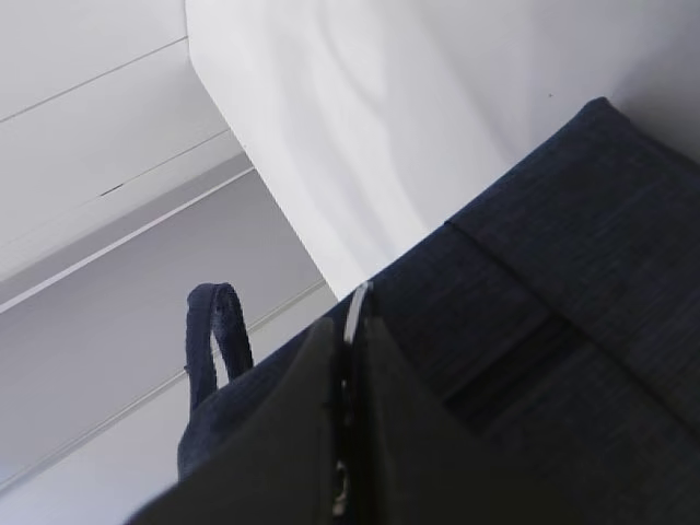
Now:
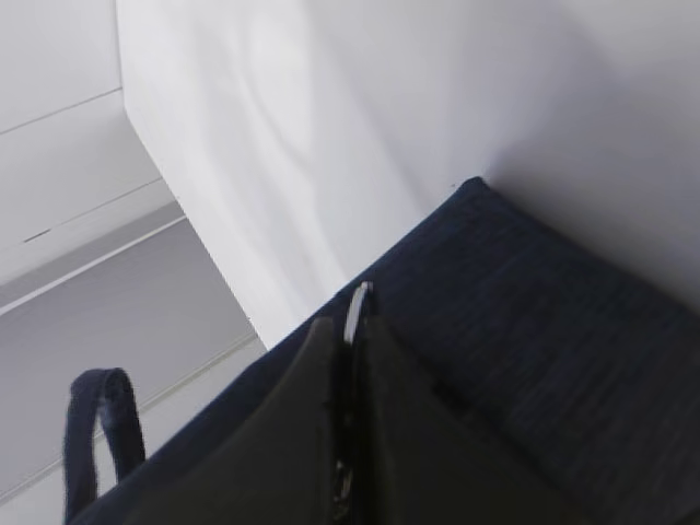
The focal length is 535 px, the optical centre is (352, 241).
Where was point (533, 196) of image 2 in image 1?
[663, 121]
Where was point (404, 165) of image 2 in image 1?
[504, 96]
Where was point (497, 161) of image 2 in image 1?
[621, 84]
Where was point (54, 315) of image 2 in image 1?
[136, 263]
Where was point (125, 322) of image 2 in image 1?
[201, 269]
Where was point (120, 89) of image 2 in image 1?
[186, 38]
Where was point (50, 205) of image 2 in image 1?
[128, 157]
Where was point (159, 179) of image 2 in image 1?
[227, 130]
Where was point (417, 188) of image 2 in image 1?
[518, 121]
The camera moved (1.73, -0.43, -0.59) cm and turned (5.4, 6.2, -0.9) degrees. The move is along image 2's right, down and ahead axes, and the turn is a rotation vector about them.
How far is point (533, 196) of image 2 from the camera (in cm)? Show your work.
Match in image 1: (663, 121)
Lens distortion: small
Corrected for the turn = (663, 121) rotated by (-5.4, -6.2, 0.9) degrees = (587, 182)
Shift in x = 587 - 533 = 54 px
Pixels from centre = 587 - 352 = 235 px
Depth = (focal length × move right - pixels from centre × move ahead) / shift = (535 × 1.73 - 235 × (-0.59)) / 54 = (925.55 - (-138.65)) / 54 = 1064.2 / 54 = 19.7 cm
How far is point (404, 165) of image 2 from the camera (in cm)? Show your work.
Match in image 1: (504, 96)
Lens distortion: small
Corrected for the turn = (504, 96) rotated by (-5.4, -6.2, 0.9) degrees = (442, 154)
Shift in x = 442 - 404 = 38 px
Pixels from centre = 442 - 352 = 90 px
Depth = (focal length × move right - pixels from centre × move ahead) / shift = (535 × 1.73 - 90 × (-0.59)) / 38 = (925.55 - (-53.1)) / 38 = 978.65 / 38 = 25.8 cm
